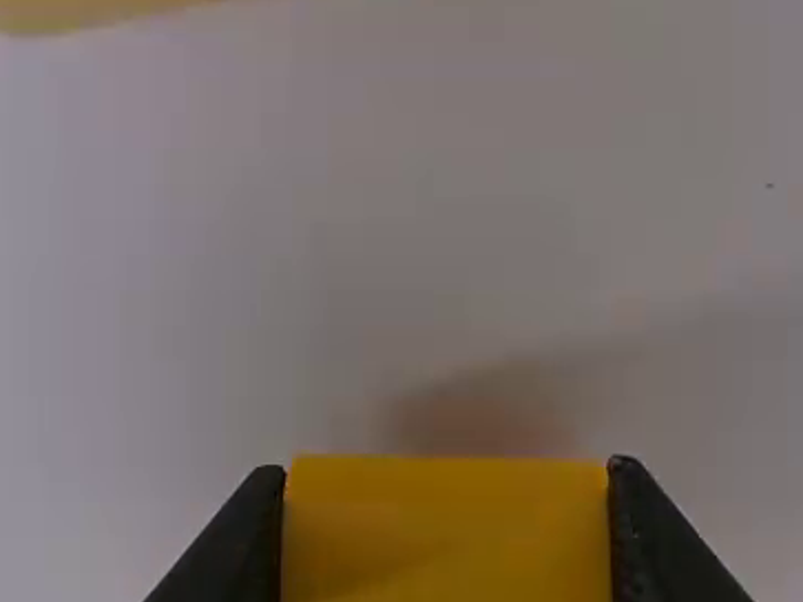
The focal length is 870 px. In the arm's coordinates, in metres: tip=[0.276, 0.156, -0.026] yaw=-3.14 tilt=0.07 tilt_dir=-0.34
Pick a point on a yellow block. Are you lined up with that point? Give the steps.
Yellow block: pixel (445, 594)
Going straight down, the gripper lands at: (442, 512)
Offset right in the image: about 0.001 m
Offset up in the image: about 0.001 m
Image right, in the arm's axes = (cos(yaw), sin(yaw)) = (cos(-3.14), sin(-3.14)) = (-1.000, -0.002)
Image up, in the arm's axes = (-sin(yaw), cos(yaw)) = (0.002, -1.000)
Move = offset right * image right + offset up * image up = 0.001 * (-1.000, -0.002) + 0.001 * (0.002, -1.000) = (-0.001, -0.001) m
Goal = tip + move = (0.276, 0.156) + (-0.001, -0.001) = (0.275, 0.155) m
Length of the move = sqrt((-0.001)^2 + (-0.001)^2) = 0.001 m
Lined up (within 0.02 m)? 0.001 < 0.02, so yes
